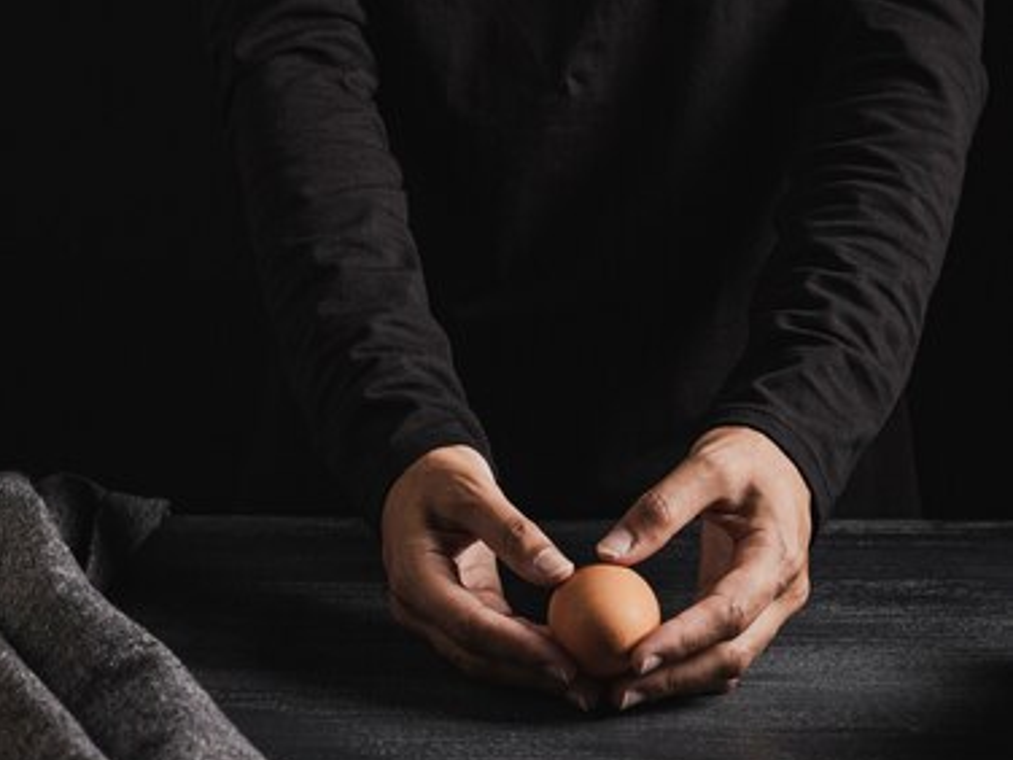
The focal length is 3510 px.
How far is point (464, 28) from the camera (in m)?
1.81
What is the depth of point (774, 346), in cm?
161.8
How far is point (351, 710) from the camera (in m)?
1.37
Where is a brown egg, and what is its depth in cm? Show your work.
Position in the image: (602, 615)
Edge pixels: (585, 672), (618, 564)
Apparent span = √((618 - 585)² + (672 - 564)²) = 113 px
Real span ≈ 4.4 cm
Distance = focal length × real span / apparent span = 3510 × 4.4 / 113 = 136.7 cm
